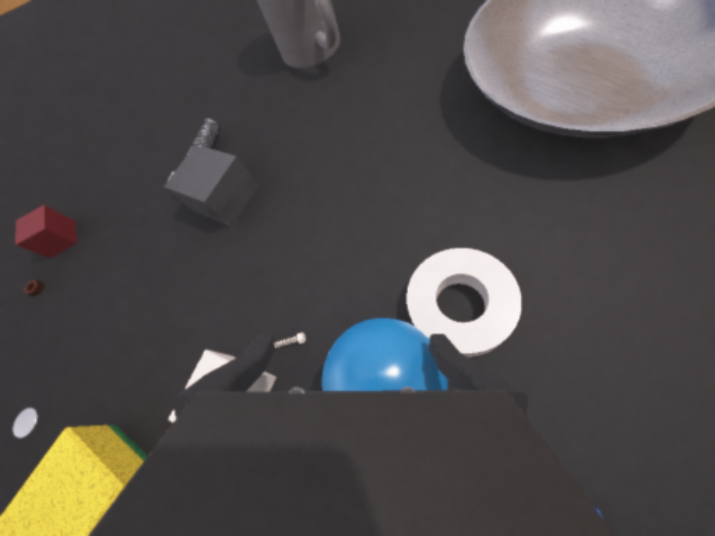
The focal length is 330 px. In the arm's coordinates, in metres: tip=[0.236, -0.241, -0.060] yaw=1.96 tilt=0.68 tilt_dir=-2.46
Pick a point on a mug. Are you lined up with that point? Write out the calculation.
Mug: pixel (302, 30)
Spot straight below the gripper: (354, 344)
Gap right in the picture ≈ -0.057 m
Gap up in the picture ≈ 0.309 m
Picture right, in the arm's axes = (cos(yaw), sin(yaw)) = (cos(1.96), sin(1.96)) = (-0.379, 0.925)
Picture up, in the arm's axes = (-sin(yaw), cos(yaw)) = (-0.925, -0.379)
Move = gap right · picture right + gap up · picture up = -0.057 · (-0.379, 0.925) + 0.309 · (-0.925, -0.379) = (-0.264, -0.170) m
Target = tip + move = (0.236, -0.241) + (-0.264, -0.170) = (-0.028, -0.411) m
Length of the move = √((-0.264)² + (-0.170)²) = 0.314 m
Lined up (within 0.02 m)? 0.314 ≥ 0.02, so no
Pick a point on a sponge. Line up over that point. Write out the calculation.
Sponge: pixel (73, 483)
Spot straight below the gripper: (354, 344)
Gap right in the picture ≈ -0.177 m
Gap up in the picture ≈ -0.068 m
Picture right, in the arm's axes = (cos(yaw), sin(yaw)) = (cos(1.96), sin(1.96)) = (-0.379, 0.925)
Picture up, in the arm's axes = (-sin(yaw), cos(yaw)) = (-0.925, -0.379)
Move = gap right · picture right + gap up · picture up = -0.177 · (-0.379, 0.925) + (-0.068) · (-0.925, -0.379) = (0.130, -0.138) m
Target = tip + move = (0.236, -0.241) + (0.130, -0.138) = (0.366, -0.379) m
Length of the move = √(0.130² + (-0.138)²) = 0.190 m
Lined up to begin with (within 0.02 m)? 0.190 ≥ 0.02, so no
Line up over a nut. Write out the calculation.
Nut: pixel (34, 288)
Spot straight below the gripper: (354, 344)
Gap right in the picture ≈ -0.318 m
Gap up in the picture ≈ 0.076 m
Picture right, in the arm's axes = (cos(yaw), sin(yaw)) = (cos(1.96), sin(1.96)) = (-0.379, 0.925)
Picture up, in the arm's axes = (-sin(yaw), cos(yaw)) = (-0.925, -0.379)
Move = gap right · picture right + gap up · picture up = -0.318 · (-0.379, 0.925) + 0.076 · (-0.925, -0.379) = (0.050, -0.323) m
Target = tip + move = (0.236, -0.241) + (0.050, -0.323) = (0.286, -0.564) m
Length of the move = √(0.050² + (-0.323)²) = 0.327 m
Lined up to begin with (within 0.02 m)? 0.327 ≥ 0.02, so no
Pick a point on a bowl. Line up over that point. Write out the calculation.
Bowl: pixel (595, 63)
Spot straight below the gripper: (354, 344)
Gap right in the picture ≈ 0.189 m
Gap up in the picture ≈ 0.228 m
Picture right, in the arm's axes = (cos(yaw), sin(yaw)) = (cos(1.96), sin(1.96)) = (-0.379, 0.925)
Picture up, in the arm's axes = (-sin(yaw), cos(yaw)) = (-0.925, -0.379)
Move = gap right · picture right + gap up · picture up = 0.189 · (-0.379, 0.925) + 0.228 · (-0.925, -0.379) = (-0.283, 0.088) m
Target = tip + move = (0.236, -0.241) + (-0.283, 0.088) = (-0.047, -0.153) m
Length of the move = √((-0.283)² + 0.088²) = 0.296 m
Lined up to begin with (within 0.02 m)? 0.296 ≥ 0.02, so no
